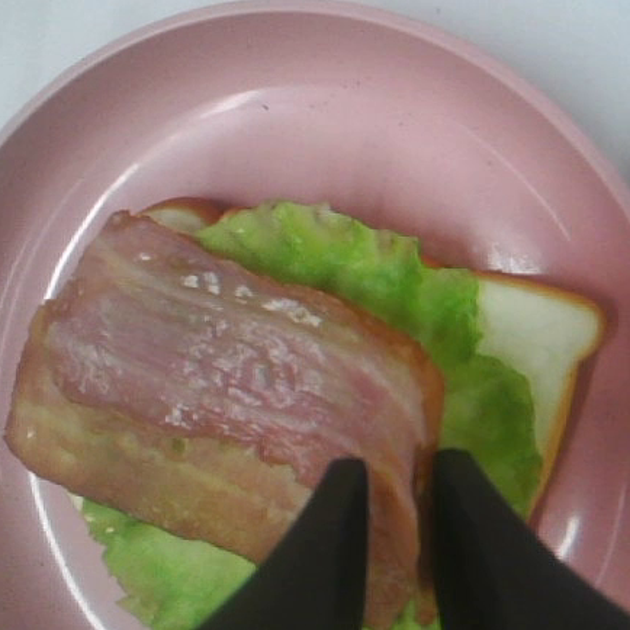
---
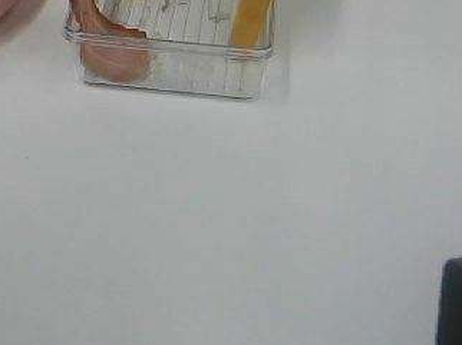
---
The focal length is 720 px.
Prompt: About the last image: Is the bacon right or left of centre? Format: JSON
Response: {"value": "left"}

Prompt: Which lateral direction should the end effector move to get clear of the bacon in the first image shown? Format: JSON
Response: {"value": "right"}

